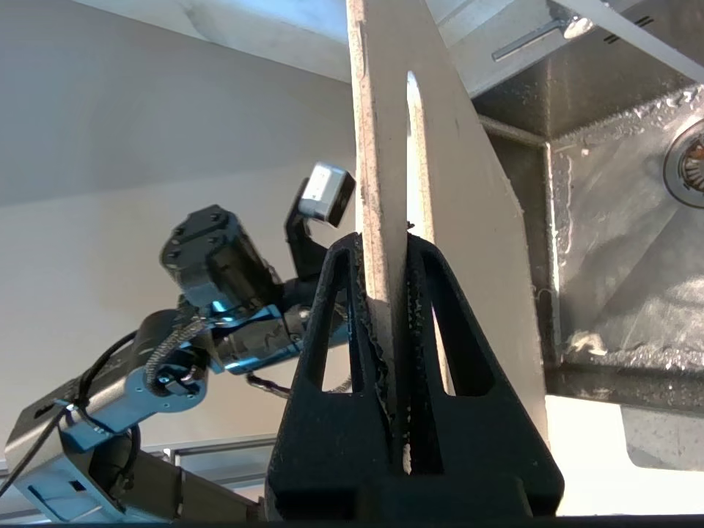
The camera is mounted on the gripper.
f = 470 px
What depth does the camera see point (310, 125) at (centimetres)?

78.1

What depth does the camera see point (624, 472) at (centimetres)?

43.5

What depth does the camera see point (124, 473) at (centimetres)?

40.2

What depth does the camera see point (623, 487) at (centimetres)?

43.5

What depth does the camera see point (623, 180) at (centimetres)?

68.9

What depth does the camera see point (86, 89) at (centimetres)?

60.2

